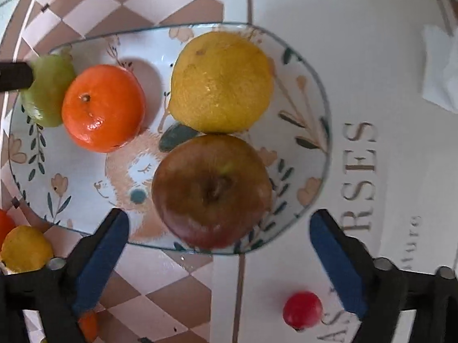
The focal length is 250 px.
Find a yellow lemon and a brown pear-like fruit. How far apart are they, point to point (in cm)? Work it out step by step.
Yellow lemon: at (221, 83), depth ≈ 12.8 cm
Brown pear-like fruit: at (212, 190), depth ≈ 12.2 cm
Difference across the image ≈ 5.4 cm
Depth difference = 12.8 - 12.2 = 0.6 cm
Total distance = √(difference across the image² + depth difference²) = √(5.4² + 0.6²) = 5.4 cm
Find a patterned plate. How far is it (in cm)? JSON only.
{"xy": [69, 185], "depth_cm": 19.4}
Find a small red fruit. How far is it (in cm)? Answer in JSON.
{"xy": [302, 310], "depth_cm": 14.9}
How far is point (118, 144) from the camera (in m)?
0.162
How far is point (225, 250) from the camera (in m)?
0.154
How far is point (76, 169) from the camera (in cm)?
19.6
